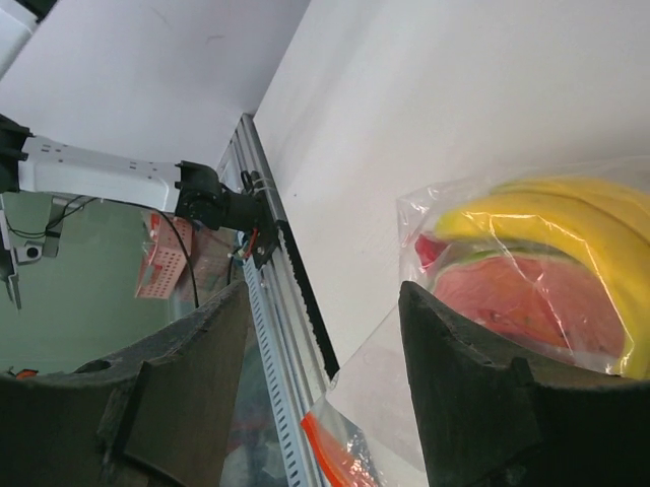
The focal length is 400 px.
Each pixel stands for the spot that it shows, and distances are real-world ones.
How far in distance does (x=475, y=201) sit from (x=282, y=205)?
44.8cm

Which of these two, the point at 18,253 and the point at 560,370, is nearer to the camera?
the point at 560,370

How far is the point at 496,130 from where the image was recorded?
334 millimetres

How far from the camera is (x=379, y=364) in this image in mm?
262

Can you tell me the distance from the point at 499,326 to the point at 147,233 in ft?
3.15

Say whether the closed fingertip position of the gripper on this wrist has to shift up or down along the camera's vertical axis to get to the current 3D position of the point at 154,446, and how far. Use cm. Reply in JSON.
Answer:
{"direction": "down", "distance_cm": 1.8}

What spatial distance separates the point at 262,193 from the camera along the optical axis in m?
0.69

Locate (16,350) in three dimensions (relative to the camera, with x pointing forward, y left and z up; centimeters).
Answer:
(146.0, 115.8, -39.9)

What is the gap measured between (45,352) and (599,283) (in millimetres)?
1825

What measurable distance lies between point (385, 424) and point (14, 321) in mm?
1756

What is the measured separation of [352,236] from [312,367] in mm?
166

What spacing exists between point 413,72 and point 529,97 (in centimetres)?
15.8

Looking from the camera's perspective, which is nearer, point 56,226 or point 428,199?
point 428,199

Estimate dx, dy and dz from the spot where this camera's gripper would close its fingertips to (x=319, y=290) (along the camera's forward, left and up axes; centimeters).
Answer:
(35.5, 0.9, -4.3)

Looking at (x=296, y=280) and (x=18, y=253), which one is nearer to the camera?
(x=296, y=280)

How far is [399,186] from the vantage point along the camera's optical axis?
0.42 meters

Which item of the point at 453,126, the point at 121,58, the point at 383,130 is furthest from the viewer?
the point at 121,58

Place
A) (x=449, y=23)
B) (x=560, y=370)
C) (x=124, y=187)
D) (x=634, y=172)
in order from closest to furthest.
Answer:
(x=560, y=370) < (x=634, y=172) < (x=449, y=23) < (x=124, y=187)

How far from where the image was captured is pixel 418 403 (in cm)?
11.9

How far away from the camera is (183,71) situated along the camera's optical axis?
0.79 metres

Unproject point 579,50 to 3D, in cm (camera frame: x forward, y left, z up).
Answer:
(28.8, -18.4, 14.2)

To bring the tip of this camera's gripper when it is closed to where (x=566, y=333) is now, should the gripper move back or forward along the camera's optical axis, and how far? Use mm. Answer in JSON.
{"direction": "forward", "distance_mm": 58}

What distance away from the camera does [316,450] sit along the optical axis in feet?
0.92

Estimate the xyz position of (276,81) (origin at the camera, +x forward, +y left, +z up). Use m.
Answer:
(0.762, 0.099, 0.311)

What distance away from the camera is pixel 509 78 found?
333 mm

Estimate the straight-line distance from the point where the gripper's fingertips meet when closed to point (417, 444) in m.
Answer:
0.13

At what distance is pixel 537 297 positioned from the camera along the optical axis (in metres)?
0.22
